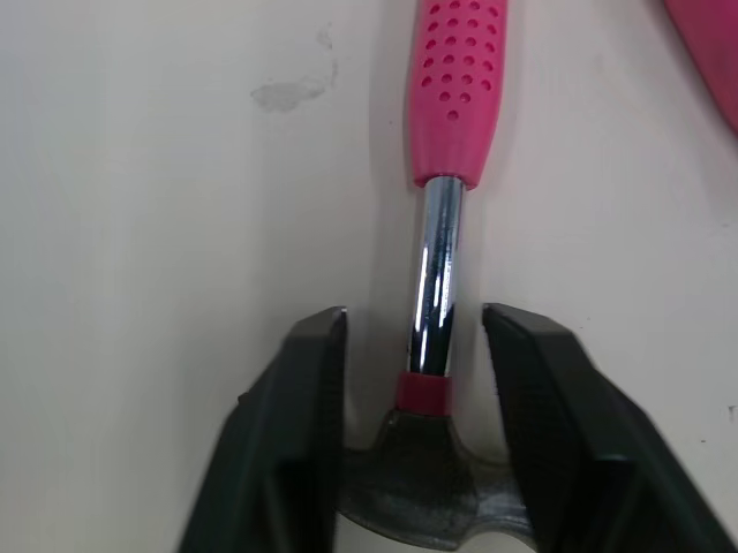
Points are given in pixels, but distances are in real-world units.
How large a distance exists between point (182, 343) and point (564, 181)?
97 millimetres

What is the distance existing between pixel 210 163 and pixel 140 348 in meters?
0.047

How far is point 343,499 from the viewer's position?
8.6 centimetres

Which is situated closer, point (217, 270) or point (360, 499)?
point (360, 499)

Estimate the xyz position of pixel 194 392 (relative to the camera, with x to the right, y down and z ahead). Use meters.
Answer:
(-0.039, 0.026, 0.101)

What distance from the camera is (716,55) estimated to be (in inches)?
4.03

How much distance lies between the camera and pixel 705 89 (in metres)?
0.110

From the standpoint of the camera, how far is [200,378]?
10.2 centimetres

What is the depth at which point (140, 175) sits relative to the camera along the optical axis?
0.362ft

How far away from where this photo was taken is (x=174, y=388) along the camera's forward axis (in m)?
0.102

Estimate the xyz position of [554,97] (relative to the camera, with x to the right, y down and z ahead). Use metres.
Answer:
(0.045, -0.044, 0.110)

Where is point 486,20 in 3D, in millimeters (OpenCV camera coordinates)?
(27, -59, 103)

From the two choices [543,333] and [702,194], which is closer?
[543,333]

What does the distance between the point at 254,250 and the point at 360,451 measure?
0.051 metres

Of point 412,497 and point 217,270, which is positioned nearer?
point 412,497

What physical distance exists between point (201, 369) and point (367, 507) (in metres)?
0.047

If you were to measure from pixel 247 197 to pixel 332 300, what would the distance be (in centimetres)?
3.3

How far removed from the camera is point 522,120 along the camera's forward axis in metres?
0.109

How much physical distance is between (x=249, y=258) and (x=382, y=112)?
0.048 m

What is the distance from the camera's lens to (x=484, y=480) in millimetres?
85

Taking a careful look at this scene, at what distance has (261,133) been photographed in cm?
11.2
